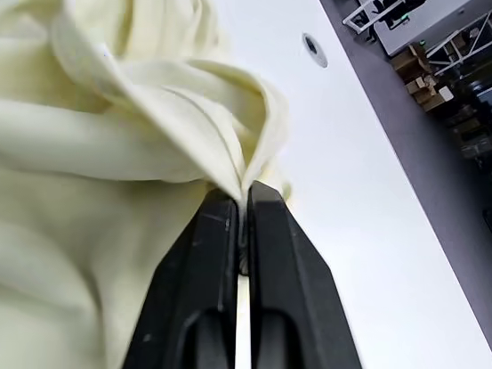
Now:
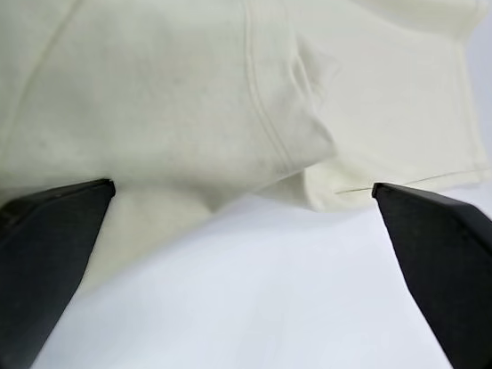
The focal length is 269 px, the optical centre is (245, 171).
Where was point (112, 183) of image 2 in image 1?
on the gripper
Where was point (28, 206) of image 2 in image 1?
on the gripper
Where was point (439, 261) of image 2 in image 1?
on the gripper
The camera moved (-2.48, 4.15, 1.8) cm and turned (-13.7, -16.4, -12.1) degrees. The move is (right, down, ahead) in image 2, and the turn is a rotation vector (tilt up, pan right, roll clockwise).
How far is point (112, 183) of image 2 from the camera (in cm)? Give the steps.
Match in image 1: it moves with the camera, so can't triangulate
Estimated depth ≈ 8.9 cm
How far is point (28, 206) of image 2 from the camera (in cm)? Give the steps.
Match in image 1: it moves with the camera, so can't triangulate
Estimated depth ≈ 6.3 cm
